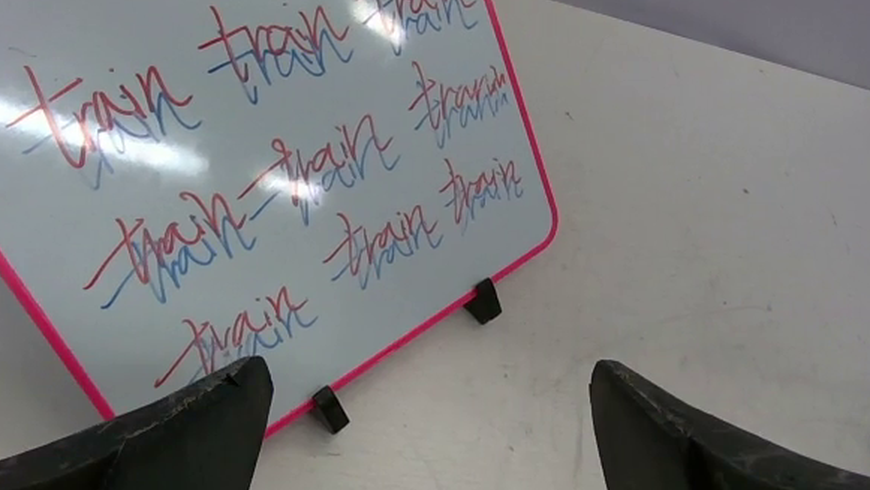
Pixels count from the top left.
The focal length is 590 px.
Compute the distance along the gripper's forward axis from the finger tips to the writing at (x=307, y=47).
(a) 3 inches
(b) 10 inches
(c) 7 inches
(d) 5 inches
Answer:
(b) 10 inches
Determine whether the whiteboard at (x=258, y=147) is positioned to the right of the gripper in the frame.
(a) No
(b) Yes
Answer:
(a) No
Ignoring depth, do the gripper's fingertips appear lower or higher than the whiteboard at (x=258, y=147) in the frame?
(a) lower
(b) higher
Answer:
(a) lower
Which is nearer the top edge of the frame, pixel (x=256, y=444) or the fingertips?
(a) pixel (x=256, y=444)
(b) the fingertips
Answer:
(b) the fingertips
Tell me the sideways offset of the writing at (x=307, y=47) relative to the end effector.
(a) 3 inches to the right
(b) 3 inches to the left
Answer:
(b) 3 inches to the left
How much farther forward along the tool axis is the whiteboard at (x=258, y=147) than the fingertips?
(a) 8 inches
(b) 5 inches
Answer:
(a) 8 inches
